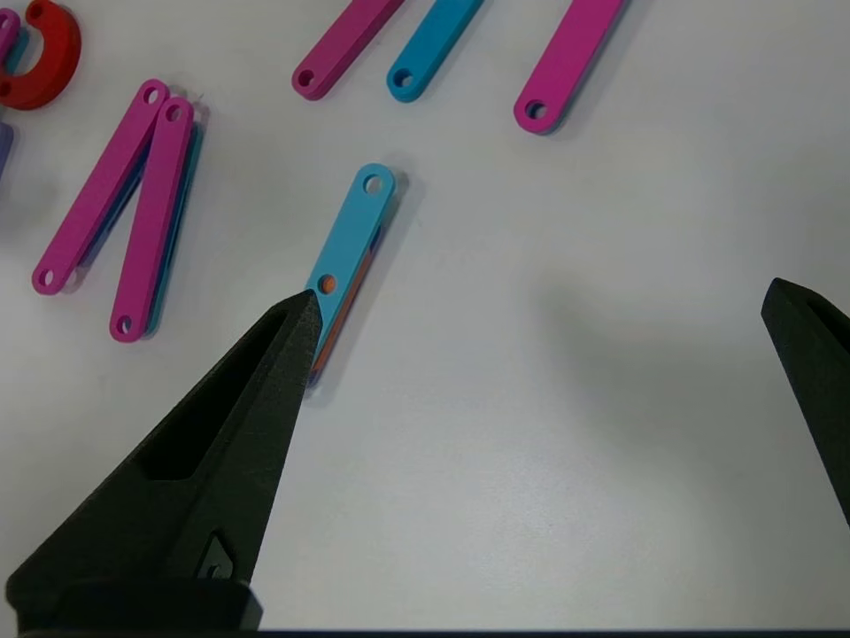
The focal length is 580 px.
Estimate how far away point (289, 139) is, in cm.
29.2
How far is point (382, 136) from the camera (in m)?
0.28
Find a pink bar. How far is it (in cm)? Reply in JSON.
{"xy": [551, 105], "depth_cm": 24.6}
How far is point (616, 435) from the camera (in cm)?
23.2
